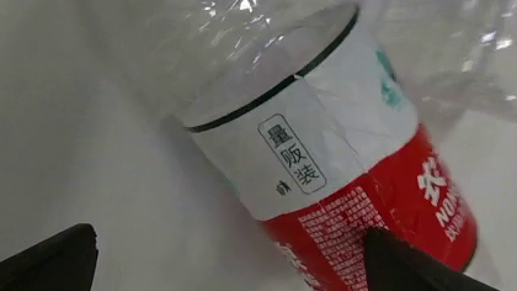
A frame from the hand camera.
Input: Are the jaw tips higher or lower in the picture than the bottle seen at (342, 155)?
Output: lower
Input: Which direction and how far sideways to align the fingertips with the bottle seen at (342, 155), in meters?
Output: right 0.032 meters
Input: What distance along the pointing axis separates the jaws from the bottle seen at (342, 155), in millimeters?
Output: 8 millimeters
